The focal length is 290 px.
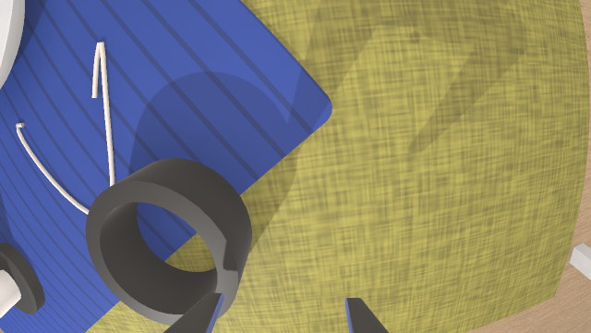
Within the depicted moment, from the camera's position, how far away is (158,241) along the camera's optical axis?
0.640ft

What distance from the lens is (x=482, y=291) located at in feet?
0.677

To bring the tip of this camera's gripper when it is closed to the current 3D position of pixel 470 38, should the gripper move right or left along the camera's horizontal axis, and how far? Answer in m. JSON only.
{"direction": "right", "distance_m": 0.120}

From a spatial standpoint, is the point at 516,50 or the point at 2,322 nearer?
the point at 516,50

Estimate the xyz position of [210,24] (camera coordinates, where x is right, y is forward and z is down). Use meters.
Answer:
(-0.051, 0.156, -0.085)

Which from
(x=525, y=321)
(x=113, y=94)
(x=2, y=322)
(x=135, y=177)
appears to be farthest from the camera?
(x=525, y=321)

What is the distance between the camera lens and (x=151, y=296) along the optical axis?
0.537 feet

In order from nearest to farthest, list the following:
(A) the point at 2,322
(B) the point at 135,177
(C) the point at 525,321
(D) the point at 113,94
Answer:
(B) the point at 135,177, (D) the point at 113,94, (A) the point at 2,322, (C) the point at 525,321

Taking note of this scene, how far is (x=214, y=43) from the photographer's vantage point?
6.25 inches

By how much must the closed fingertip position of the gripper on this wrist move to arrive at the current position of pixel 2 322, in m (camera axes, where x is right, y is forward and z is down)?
(-0.485, 0.126, 0.195)

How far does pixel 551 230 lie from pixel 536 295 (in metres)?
0.080

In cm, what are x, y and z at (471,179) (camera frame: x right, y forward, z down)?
(12.3, 18.0, 0.9)

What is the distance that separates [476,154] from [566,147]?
0.103 m

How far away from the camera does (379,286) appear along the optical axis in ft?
0.667

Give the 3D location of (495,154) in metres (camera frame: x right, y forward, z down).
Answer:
(0.142, 0.175, -0.008)

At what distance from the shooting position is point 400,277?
0.201 m

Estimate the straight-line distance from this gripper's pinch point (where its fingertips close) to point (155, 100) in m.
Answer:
0.140

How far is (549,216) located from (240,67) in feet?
0.909

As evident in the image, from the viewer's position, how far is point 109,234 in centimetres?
15.3

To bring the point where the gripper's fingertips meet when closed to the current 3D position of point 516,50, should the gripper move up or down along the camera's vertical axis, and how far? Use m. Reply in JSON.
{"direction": "up", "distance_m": 0.148}

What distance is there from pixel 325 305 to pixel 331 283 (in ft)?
0.075

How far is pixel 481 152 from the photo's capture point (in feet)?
0.572

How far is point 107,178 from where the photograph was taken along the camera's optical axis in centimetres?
18.3

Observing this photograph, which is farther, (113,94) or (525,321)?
(525,321)

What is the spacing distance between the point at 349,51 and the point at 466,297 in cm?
22.1

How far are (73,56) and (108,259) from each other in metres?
0.145
